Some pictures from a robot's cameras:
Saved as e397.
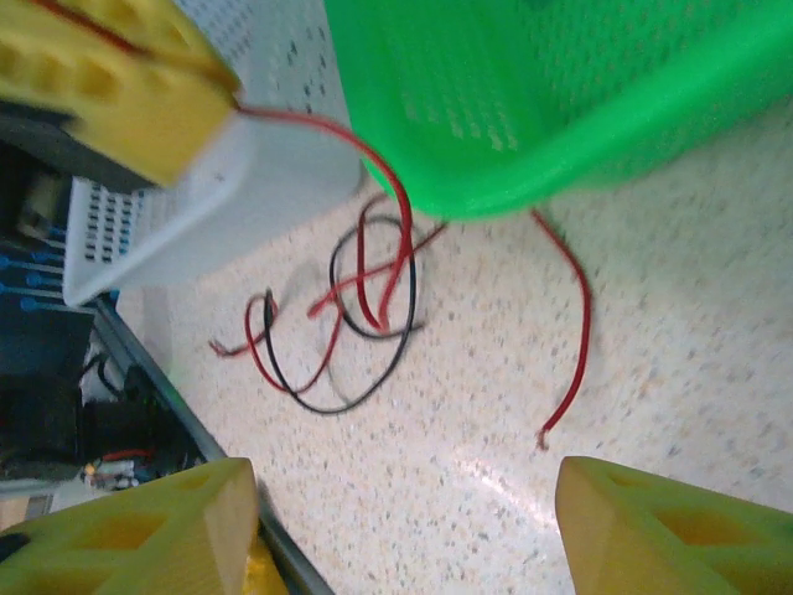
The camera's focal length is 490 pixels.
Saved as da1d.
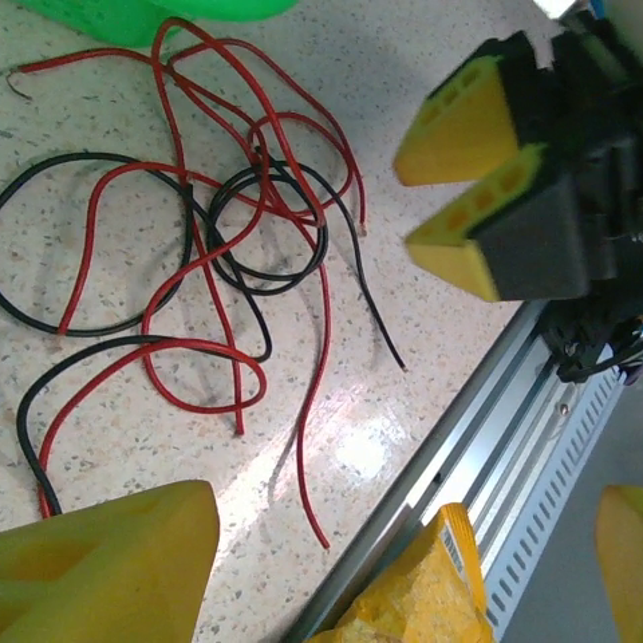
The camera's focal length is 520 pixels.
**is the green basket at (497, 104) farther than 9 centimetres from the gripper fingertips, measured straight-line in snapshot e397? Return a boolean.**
True

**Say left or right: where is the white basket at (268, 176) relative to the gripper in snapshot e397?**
Left.

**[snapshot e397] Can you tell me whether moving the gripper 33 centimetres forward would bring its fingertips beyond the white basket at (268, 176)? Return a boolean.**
True

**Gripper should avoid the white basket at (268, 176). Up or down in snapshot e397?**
Down.

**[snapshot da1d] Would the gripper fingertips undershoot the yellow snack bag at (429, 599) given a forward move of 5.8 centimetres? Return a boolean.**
True

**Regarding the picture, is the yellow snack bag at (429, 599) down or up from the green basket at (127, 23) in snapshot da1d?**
Down.

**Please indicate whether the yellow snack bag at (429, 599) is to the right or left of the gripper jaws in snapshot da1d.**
Right.

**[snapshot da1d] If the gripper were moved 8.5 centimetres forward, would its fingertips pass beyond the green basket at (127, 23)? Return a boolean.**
False

